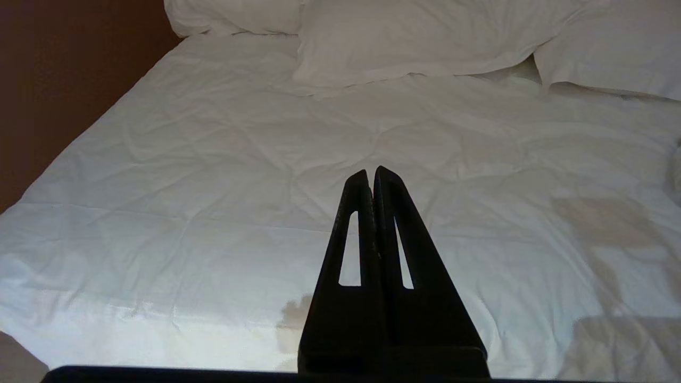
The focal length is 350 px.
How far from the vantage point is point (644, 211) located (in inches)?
22.26

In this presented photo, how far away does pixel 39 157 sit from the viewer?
4.749 ft

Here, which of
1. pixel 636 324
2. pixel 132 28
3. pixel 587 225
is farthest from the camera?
pixel 132 28

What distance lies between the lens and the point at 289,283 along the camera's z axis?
0.495 metres

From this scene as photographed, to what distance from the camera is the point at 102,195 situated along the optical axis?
62.8cm

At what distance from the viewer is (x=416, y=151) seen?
27.34 inches

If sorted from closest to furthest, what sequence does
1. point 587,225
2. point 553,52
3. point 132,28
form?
1. point 587,225
2. point 553,52
3. point 132,28

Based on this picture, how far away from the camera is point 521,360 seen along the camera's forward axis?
17.20 inches

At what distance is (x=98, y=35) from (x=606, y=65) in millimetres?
2103

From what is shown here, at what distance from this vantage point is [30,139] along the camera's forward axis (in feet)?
4.606

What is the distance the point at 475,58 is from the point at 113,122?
896mm

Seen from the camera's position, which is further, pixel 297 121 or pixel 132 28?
pixel 132 28

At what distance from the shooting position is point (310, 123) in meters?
0.781

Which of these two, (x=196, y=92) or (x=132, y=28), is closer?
(x=196, y=92)

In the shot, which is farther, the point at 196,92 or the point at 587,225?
the point at 196,92

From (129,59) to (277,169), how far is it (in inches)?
71.33

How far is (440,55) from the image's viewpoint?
2.921ft

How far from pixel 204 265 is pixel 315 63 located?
0.612m

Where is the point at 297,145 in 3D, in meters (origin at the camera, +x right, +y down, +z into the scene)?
(-0.092, -0.107, 0.722)

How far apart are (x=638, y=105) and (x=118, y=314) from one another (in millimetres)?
1101

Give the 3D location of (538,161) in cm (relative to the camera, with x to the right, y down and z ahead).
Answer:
(37.3, -6.7, 65.9)

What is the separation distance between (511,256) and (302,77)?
67.1 centimetres

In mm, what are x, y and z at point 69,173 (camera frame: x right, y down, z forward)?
(-534, -46, 674)
